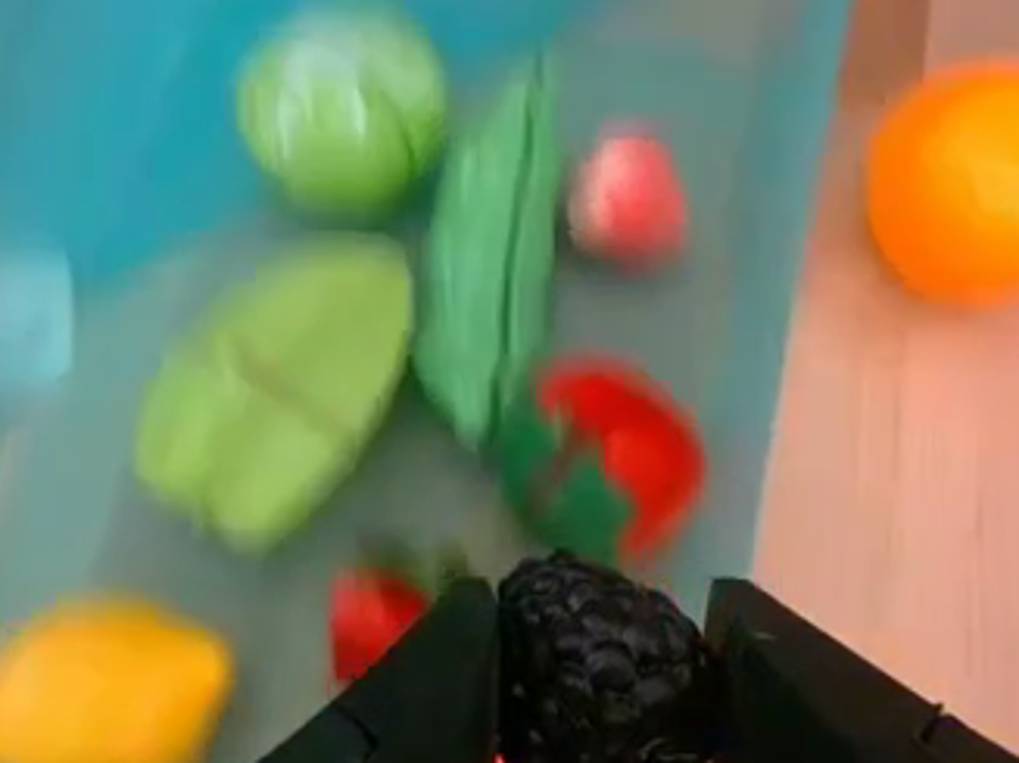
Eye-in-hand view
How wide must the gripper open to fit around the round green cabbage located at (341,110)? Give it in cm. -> Something like 5.1 centimeters.
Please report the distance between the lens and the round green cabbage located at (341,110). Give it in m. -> It's 0.238 meters away.
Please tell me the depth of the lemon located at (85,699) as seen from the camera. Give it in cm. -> Looks like 19.8 centimeters.
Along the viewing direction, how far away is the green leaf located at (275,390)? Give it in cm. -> It's roughly 21.5 centimeters from the lens.
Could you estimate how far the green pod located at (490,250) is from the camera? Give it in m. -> 0.241 meters or so.
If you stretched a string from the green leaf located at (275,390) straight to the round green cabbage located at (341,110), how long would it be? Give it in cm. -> ~7.2 centimeters
